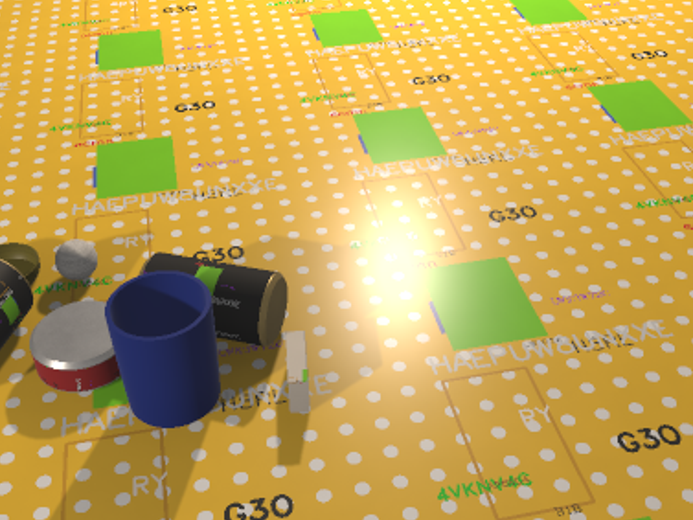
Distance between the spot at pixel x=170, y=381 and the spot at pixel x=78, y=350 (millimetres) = 106
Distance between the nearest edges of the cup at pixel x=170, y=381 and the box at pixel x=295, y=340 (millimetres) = 56
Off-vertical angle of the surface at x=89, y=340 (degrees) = 90
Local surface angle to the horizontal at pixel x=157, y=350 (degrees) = 90
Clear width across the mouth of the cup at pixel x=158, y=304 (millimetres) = 74
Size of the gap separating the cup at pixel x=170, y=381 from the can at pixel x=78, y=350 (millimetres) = 11
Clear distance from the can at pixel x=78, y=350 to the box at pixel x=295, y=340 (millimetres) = 134
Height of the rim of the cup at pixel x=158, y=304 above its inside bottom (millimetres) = 93
